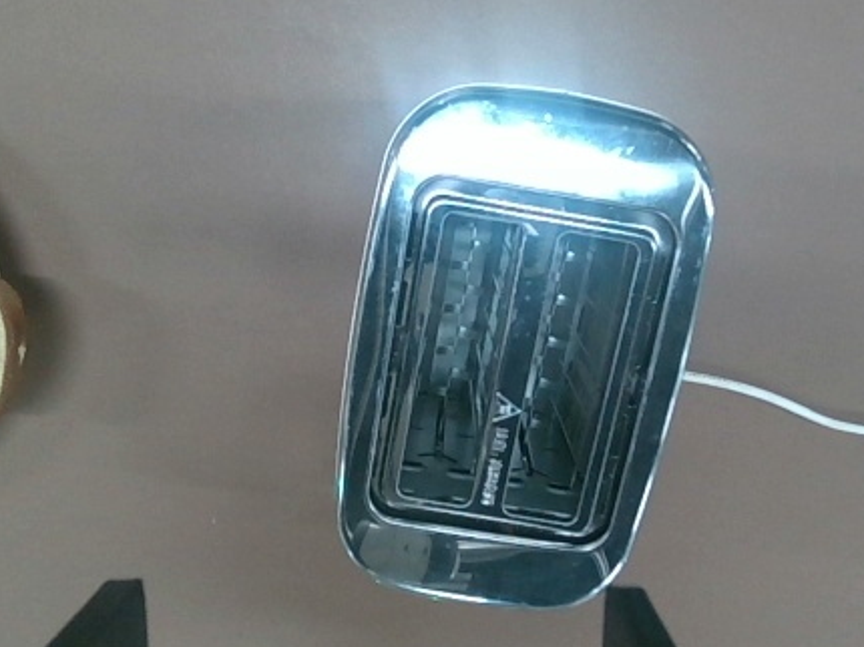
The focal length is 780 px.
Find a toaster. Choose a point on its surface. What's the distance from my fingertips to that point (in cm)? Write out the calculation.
Where the fingertips would meet: at (382, 603), depth ≈ 16.4 cm
Toaster: at (527, 368), depth ≈ 36.1 cm
Ahead = object depth - fingertip depth = 36.1 - 16.4 = 19.7 cm
Right of the fingertips ≈ 5.4 cm
Down from the fingertips ≈ -3.7 cm
Total distance = √(ahead² + right² + down²) = √(19.7² + 5.4² + (-3.7)²) = 20.8 cm
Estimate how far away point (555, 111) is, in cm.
33.5
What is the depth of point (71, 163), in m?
0.53
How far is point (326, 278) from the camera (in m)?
0.54
